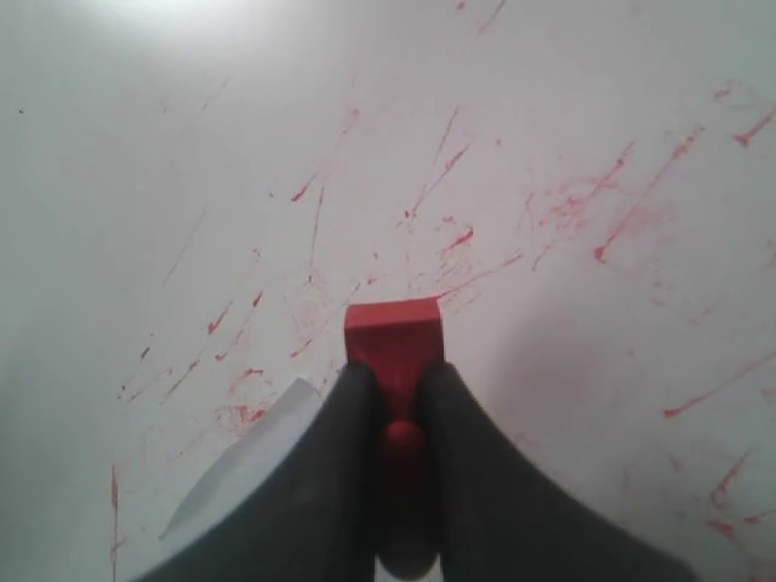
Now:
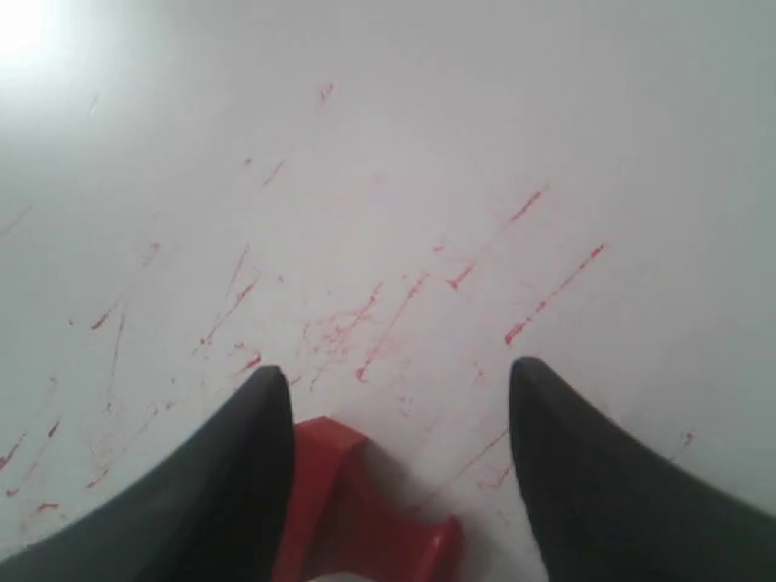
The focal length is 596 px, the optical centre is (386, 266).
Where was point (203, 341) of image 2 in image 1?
[407, 213]
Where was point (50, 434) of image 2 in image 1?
[254, 304]
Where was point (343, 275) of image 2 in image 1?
[581, 134]
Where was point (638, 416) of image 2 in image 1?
out of view
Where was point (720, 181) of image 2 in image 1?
out of view
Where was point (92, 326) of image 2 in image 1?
[292, 198]
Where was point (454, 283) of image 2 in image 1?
[742, 138]
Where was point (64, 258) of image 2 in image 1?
[263, 128]
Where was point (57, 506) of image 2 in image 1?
[262, 372]
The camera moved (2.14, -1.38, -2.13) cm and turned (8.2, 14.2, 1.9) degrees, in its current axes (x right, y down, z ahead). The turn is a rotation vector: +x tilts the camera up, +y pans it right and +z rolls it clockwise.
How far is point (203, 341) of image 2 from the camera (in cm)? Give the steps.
Match in image 1: (407, 213)
Lens distortion: small
Without the rotation = (407, 213) rotated by (-8.2, -14.2, -1.9) degrees = (257, 300)
Parallax in x = 257 − 203 = 54 px
Pixels from centre = 257 − 386 = -129 px
Depth = (focal length × move right − pixels from centre × move ahead) / parallax = (596 × 2.14 − (-129) × (-2.13)) / 54 = (1275.44 − 274.77) / 54 = 1000.67 / 54 = 18.5 cm
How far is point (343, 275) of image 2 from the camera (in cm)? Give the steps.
Match in image 1: (581, 134)
Lens distortion: small
Without the rotation = (581, 134) rotated by (-8.2, -14.2, -1.9) degrees = (422, 222)
Parallax in x = 422 − 343 = 79 px
Pixels from centre = 422 − 386 = 36 px
Depth = (focal length × move right − pixels from centre × move ahead) / parallax = (596 × 2.14 − 36 × (-2.13)) / 79 = (1275.44 − (-76.68)) / 79 = 1352.12 / 79 = 17.1 cm
